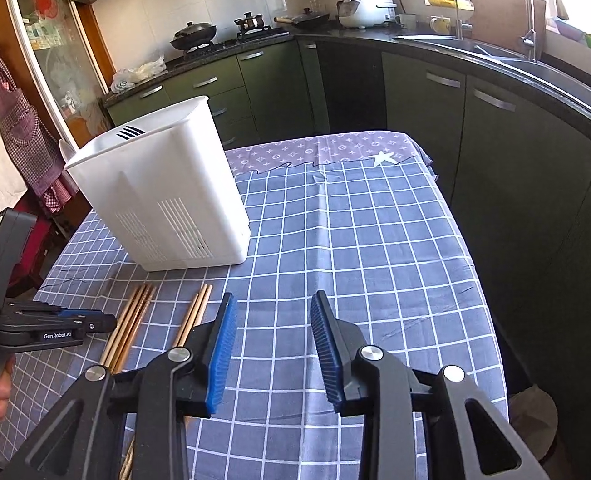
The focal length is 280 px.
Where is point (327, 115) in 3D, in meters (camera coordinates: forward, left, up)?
(1.559, -0.206, 0.748)

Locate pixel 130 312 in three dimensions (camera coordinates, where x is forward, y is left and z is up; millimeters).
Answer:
(249, 170, -78)

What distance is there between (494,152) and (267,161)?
0.574 meters

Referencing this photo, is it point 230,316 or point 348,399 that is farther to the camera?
point 230,316

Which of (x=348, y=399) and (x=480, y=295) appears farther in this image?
(x=480, y=295)

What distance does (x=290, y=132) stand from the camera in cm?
185.5

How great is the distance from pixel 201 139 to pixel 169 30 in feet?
6.948

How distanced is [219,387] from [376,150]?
38.2 cm

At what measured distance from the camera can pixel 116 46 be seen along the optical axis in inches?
54.20

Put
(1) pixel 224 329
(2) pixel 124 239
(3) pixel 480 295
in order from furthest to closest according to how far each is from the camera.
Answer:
(2) pixel 124 239
(3) pixel 480 295
(1) pixel 224 329

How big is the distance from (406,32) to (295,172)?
1128mm

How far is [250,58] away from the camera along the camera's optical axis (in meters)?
1.408

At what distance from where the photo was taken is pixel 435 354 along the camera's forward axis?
179 mm

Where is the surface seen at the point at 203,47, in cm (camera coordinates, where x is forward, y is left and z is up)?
(148.3, 59.3, 129.8)

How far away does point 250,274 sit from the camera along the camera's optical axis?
26.5cm

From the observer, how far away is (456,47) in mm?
755

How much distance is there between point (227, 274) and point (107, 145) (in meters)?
0.183

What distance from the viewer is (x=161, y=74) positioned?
1322 mm

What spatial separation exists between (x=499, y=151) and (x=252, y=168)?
0.597 meters

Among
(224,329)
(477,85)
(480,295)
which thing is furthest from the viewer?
(477,85)

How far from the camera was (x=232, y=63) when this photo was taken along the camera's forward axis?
1.401m

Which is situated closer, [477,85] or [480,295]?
[480,295]

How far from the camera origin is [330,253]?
0.266 metres
